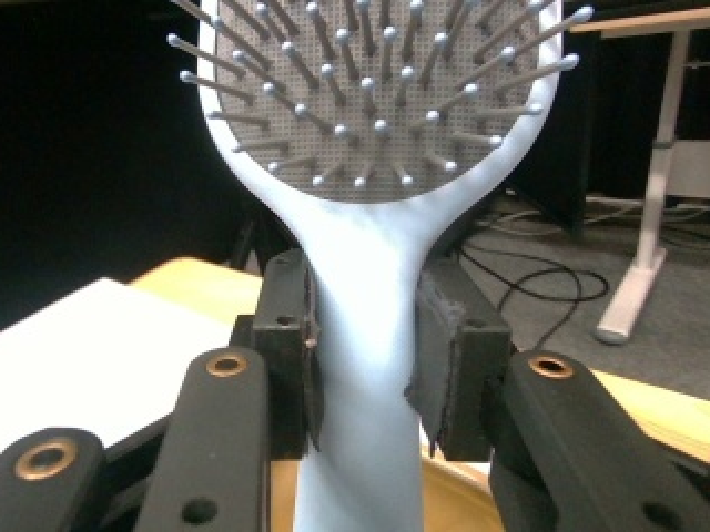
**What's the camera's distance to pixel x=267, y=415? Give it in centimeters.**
The camera is 6.0 centimeters from pixel x=267, y=415.

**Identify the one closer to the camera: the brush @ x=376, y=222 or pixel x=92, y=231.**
The closer one is the brush @ x=376, y=222.

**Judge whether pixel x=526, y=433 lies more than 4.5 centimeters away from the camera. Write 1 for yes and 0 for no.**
1

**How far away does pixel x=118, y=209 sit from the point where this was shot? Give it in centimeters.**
Looks like 112.5 centimeters.

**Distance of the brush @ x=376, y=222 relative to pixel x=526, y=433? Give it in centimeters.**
approx 4.3 centimeters

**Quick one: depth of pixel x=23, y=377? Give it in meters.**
About 0.356 meters from the camera.

